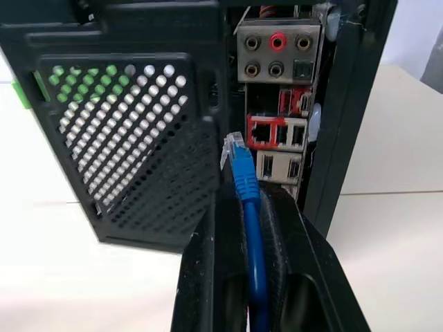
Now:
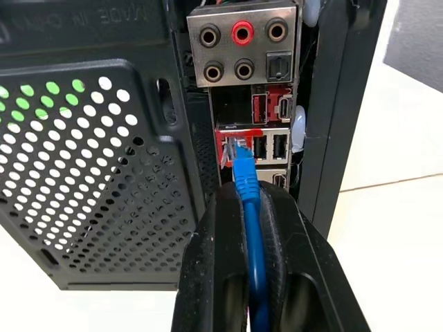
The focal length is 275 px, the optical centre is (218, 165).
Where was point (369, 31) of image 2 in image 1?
[376, 48]
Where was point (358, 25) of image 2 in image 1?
[366, 44]
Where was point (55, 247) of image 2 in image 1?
[102, 202]
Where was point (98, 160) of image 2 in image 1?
[152, 130]
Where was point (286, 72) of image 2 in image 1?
[308, 74]
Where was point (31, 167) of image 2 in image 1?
[99, 131]
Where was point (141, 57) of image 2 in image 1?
[199, 53]
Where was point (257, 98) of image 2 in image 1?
[283, 93]
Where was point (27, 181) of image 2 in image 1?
[93, 142]
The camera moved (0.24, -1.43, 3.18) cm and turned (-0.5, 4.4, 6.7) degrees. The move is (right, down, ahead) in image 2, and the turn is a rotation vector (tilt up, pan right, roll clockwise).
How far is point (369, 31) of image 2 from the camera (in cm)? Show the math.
Same point in image 1: (376, 48)
Lens distortion: small
With the camera's turn undone = (376, 48) rotated by (0.5, -4.4, -6.7) degrees = (336, 34)
Shift in x = 336 - 369 = -33 px
Pixels from centre = 336 - 218 = 118 px
Depth = (focal length * move right - pixels from centre * move ahead) / shift = (275 * 0.24 - 118 * 3.18) / (-33) = (66 - 375.24) / (-33) = -309.24 / (-33) = 9.4 cm
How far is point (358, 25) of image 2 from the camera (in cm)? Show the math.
Same point in image 1: (366, 44)
Lens distortion: small
With the camera's turn undone = (366, 44) rotated by (0.5, -4.4, -6.7) degrees = (326, 31)
Shift in x = 326 - 358 = -32 px
Pixels from centre = 326 - 218 = 108 px
Depth = (focal length * move right - pixels from centre * move ahead) / shift = (275 * 0.24 - 108 * 3.18) / (-32) = (66 - 343.44) / (-32) = -277.44 / (-32) = 8.7 cm
